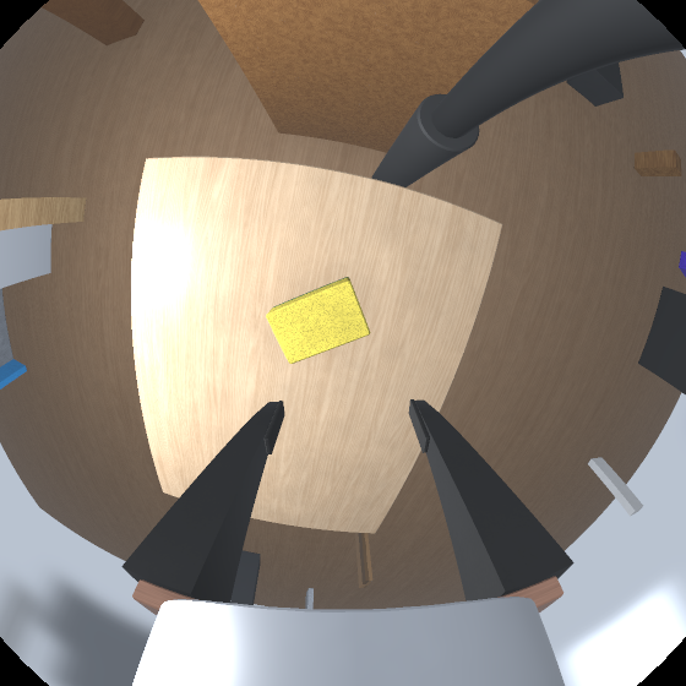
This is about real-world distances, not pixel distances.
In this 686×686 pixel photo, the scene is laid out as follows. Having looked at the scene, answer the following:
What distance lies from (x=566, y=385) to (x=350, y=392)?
5.593 feet

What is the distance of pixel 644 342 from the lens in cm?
129.8

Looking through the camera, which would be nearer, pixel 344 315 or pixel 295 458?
pixel 344 315

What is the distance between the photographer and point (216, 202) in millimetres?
318

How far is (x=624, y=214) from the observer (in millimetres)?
972

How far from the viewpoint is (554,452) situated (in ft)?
5.249

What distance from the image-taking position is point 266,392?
42.2cm

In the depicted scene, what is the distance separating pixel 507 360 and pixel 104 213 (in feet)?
7.220

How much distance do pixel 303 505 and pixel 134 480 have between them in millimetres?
2030

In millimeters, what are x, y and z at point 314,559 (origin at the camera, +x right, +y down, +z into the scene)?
(-254, 1905, 1959)

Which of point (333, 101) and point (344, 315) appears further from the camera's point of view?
point (333, 101)

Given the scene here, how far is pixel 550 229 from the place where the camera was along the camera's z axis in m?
1.040

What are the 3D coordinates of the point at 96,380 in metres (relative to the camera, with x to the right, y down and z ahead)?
(-1.541, 0.233, 1.267)

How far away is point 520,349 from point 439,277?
1207 millimetres

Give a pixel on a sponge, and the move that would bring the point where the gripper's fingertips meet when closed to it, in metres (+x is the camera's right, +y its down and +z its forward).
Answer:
(319, 321), offset (-0.031, -0.057, 0.215)

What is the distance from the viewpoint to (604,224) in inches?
39.69

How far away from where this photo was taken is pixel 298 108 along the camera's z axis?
0.645 meters

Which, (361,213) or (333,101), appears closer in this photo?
(361,213)
